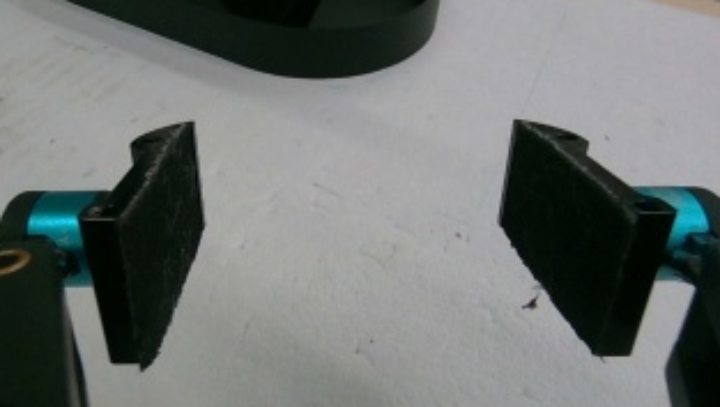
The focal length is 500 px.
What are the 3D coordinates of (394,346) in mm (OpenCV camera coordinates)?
(11, 46, 167)

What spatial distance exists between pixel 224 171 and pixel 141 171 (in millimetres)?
130

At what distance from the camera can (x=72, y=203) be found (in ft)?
0.269

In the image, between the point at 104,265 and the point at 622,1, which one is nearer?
the point at 104,265

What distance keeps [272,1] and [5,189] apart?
167mm

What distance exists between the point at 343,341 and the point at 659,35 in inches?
11.13

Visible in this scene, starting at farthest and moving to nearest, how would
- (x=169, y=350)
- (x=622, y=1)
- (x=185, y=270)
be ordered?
(x=622, y=1) → (x=169, y=350) → (x=185, y=270)

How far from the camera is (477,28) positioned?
31.1 cm

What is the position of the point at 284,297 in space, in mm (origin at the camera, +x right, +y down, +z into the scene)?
(-27, 33, 175)

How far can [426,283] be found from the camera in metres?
0.184

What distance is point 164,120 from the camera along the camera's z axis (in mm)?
232

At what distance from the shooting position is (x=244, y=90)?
9.92 inches

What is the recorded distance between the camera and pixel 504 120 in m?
0.251

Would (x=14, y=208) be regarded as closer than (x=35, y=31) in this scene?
Yes

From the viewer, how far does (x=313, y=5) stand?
0.268m

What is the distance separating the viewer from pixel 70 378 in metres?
0.051

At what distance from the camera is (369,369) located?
16.1 centimetres

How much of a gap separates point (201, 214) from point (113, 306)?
4.4cm

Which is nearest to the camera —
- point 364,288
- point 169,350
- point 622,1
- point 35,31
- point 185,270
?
point 185,270

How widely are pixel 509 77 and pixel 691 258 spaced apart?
0.699ft

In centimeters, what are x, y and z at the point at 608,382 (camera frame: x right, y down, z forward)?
(7.7, 5.6, 16.5)

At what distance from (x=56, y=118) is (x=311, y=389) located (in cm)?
18.0

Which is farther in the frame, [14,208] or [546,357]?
[546,357]
